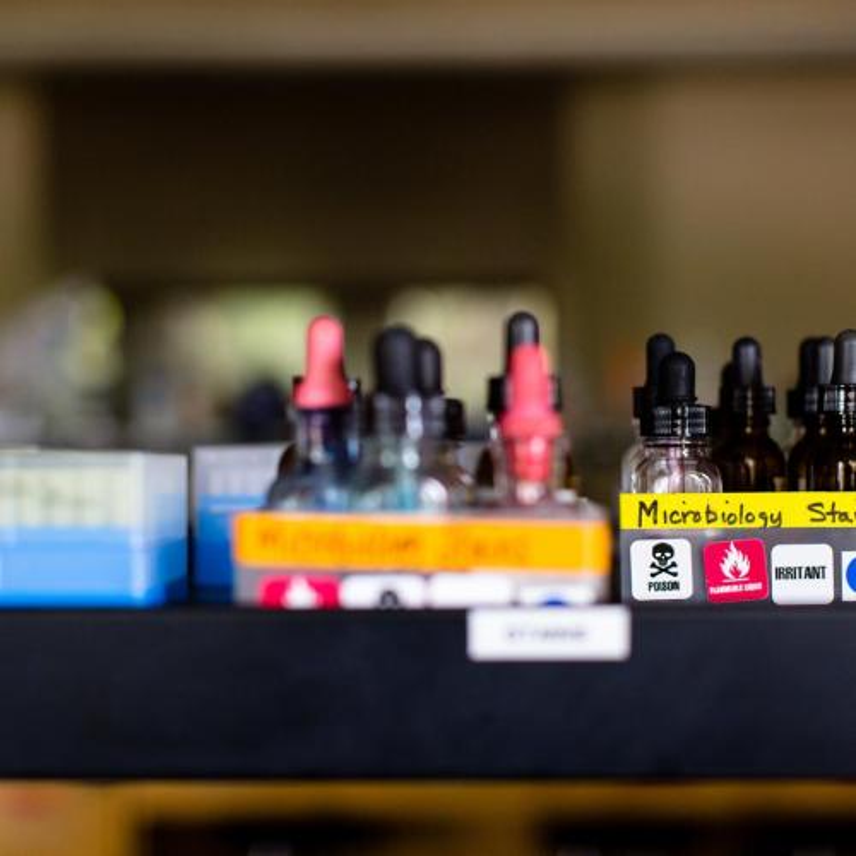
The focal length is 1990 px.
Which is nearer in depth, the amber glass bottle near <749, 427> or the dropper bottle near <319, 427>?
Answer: dropper bottle
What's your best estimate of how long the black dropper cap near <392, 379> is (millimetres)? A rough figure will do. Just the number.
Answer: 45
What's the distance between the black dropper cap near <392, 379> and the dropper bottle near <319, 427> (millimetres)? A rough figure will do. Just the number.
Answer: 43
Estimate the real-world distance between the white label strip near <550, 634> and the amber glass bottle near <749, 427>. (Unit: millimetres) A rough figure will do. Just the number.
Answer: 229
